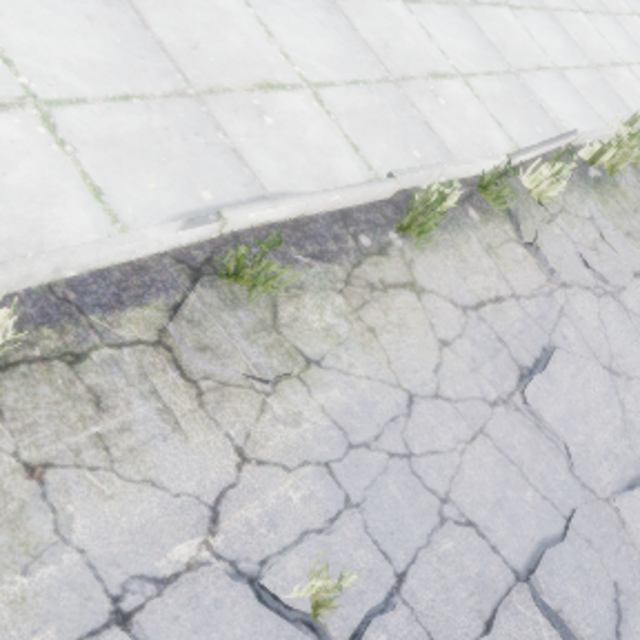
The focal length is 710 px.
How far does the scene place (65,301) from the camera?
3.71m

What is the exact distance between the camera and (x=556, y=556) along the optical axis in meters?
4.02

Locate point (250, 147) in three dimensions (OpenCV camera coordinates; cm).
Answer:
(-41, -113, 486)

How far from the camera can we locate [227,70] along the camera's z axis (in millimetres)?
5194

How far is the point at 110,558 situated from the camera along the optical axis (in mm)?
3153

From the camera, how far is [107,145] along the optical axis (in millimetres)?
4342

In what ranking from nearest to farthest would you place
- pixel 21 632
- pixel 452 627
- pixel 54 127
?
pixel 21 632 < pixel 452 627 < pixel 54 127

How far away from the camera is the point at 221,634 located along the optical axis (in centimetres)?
312

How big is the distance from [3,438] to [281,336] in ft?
4.71

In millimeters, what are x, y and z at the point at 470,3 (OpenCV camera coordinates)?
(1721, -3561, 7782)

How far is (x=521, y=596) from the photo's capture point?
3.81m

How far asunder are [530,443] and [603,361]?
1311 mm

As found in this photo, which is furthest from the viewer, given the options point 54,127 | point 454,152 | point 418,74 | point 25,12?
point 418,74

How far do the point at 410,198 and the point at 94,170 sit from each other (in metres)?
2.20

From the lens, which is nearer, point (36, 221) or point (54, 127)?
point (36, 221)

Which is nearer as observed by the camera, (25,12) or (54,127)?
(54,127)

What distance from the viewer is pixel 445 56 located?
269 inches

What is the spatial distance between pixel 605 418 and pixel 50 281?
3696mm

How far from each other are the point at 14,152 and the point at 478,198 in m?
3.34

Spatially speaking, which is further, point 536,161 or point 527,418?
point 536,161

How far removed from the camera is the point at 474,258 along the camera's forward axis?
532 cm

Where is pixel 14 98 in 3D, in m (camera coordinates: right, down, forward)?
(-1.56, -1.19, 4.22)

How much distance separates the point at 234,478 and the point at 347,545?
0.64 meters
